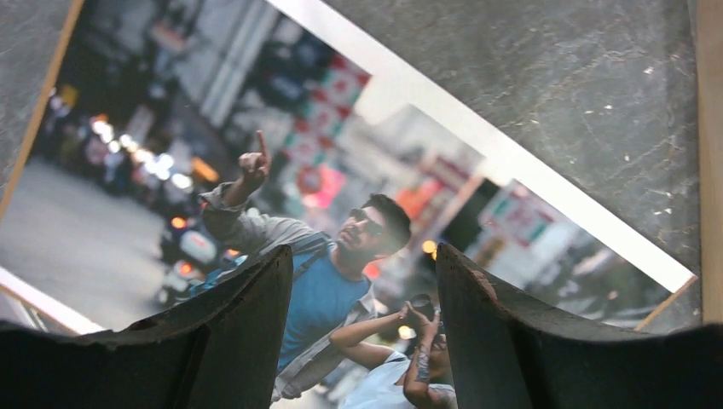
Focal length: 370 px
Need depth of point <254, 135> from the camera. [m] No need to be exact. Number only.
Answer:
0.23
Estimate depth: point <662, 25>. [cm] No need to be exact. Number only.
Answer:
19
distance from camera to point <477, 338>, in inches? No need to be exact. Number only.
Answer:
4
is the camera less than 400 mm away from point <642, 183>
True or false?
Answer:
True.
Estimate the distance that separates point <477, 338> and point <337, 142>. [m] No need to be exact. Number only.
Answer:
0.16
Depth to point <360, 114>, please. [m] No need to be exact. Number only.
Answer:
0.22
